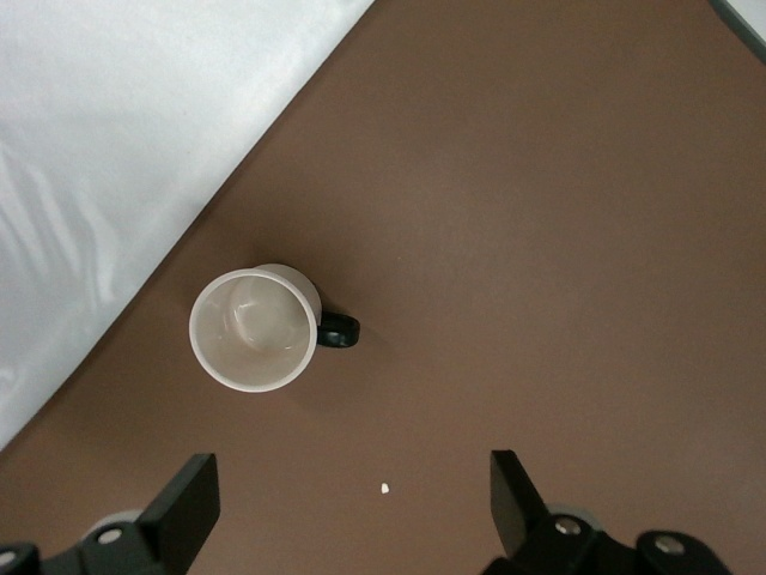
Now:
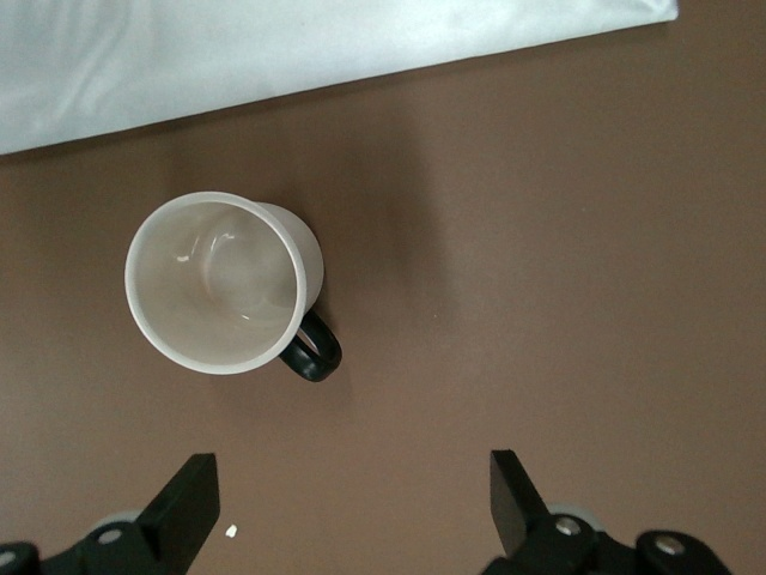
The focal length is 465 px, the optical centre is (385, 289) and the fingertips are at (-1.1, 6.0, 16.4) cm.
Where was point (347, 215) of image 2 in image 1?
[301, 239]
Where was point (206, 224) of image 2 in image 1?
[224, 307]
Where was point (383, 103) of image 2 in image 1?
[268, 160]
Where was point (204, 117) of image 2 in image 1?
[176, 249]
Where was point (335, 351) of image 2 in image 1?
[353, 322]
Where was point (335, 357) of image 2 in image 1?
[355, 324]
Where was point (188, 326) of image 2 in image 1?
[258, 372]
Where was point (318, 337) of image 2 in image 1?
[335, 320]
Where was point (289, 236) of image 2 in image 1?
[274, 274]
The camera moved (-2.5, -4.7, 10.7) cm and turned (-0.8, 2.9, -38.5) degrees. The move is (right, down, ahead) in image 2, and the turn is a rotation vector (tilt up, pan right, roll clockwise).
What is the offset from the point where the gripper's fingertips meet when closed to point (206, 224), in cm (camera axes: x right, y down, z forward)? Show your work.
Match in image 1: (224, 307)
Lens distortion: small
Corrected for the turn = (224, 307) rotated by (0.8, -2.9, 38.5) degrees = (225, 187)
Parallax in y = 187 - 224 = -37 px
Pixels from centre = 187 - 289 = -102 px
Depth = (focal length * move down - pixels from centre * move ahead) / parallax = (465 * (-4.7) - (-102) * 10.7) / (-37) = (-2185.5 - (-1091.4)) / (-37) = -1094.1 / (-37) = 29.6 cm
Right of the camera = (x - centre x) * depth / focal length = (206 - 385) * 29.6 / 465 = -11.4 cm
Down from the camera = (y - centre y) * depth / focal length = (224 - 289) * 29.6 / 465 = -4.1 cm
Offset = (right, down, depth) - fingertips = (-11.4, -4.1, 29.6) - (-1.1, 6.0, 16.4) = (-10.3, -10.1, 13.2) cm
Between the fingers? no
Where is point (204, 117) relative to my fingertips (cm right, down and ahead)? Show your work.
Match in image 1: (176, 249)
Lens distortion: small
Corrected for the turn = (176, 249) rotated by (0.8, -2.9, 38.5) degrees = (223, 110)
Parallax in x = 223 - 204 = 19 px
Pixels from centre = 223 - 385 = -162 px
Depth = (focal length * move right - pixels from centre * move ahead) / parallax = (465 * (-2.5) - (-162) * 10.7) / 19 = (-1162.5 - (-1733.4)) / 19 = 570.9 / 19 = 30.0 cm
Right of the camera ~ -11.8 cm
Down from the camera ~ -11.2 cm
Offset = (right, down, depth) - fingertips = (-11.8, -11.2, 30.0) - (-1.1, 6.0, 16.4) = (-10.7, -17.2, 13.6) cm
Between the fingers? no
